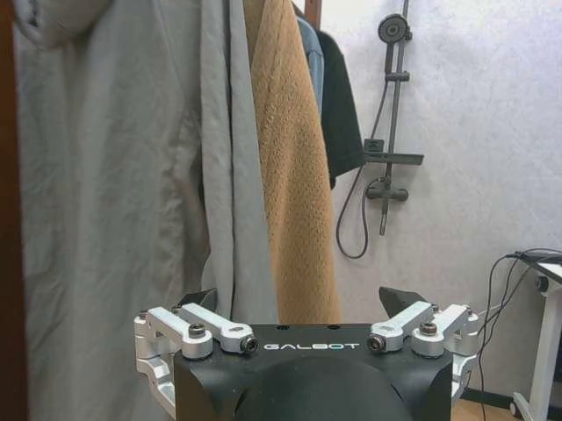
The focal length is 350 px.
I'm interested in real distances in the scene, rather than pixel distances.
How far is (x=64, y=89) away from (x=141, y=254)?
18.7 cm

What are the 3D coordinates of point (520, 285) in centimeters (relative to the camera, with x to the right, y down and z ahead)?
(104.3, 31.0, 150.3)

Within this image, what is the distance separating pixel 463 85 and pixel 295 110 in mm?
1489

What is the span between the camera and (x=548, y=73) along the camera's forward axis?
1415 mm

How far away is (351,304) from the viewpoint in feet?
5.688

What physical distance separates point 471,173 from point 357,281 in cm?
72.0

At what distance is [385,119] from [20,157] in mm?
1518

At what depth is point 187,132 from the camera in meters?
0.313

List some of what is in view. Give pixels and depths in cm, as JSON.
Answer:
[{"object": "grey hoodie", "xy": [115, 193], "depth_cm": 33.2}]

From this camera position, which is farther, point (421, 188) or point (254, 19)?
point (421, 188)

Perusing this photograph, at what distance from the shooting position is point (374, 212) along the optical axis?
5.424ft

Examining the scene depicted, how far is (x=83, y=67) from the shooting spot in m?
0.330

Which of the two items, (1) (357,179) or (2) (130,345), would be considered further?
(1) (357,179)

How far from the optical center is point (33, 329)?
1.131 feet

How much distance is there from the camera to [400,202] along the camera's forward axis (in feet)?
5.331

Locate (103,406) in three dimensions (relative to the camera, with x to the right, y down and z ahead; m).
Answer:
(-0.175, 0.186, 0.332)

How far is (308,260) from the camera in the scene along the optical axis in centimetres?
34.2
